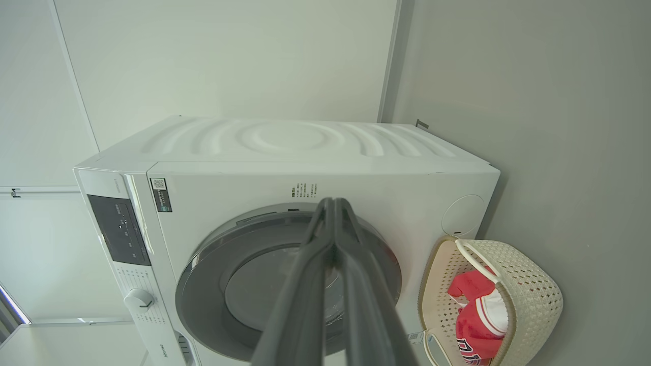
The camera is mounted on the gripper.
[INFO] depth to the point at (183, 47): 79.1 centimetres
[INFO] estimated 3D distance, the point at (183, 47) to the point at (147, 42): 11.3 centimetres
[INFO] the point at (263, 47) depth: 81.4 centimetres
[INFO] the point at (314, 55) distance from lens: 83.0 centimetres
